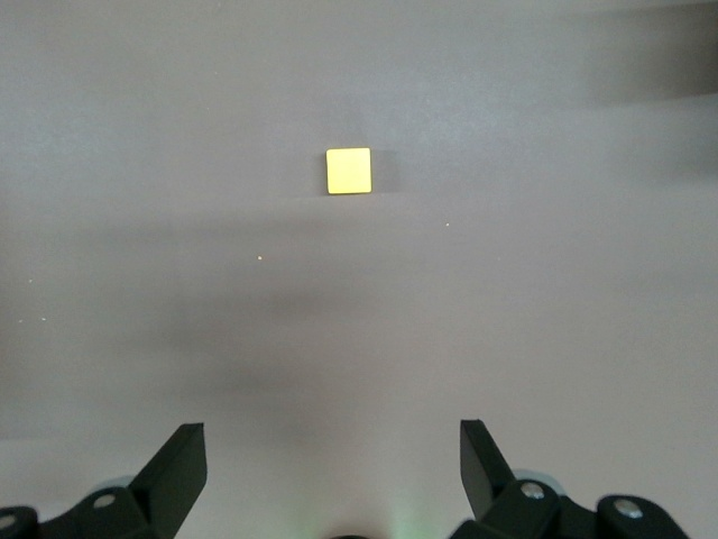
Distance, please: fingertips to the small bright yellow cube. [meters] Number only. 0.385
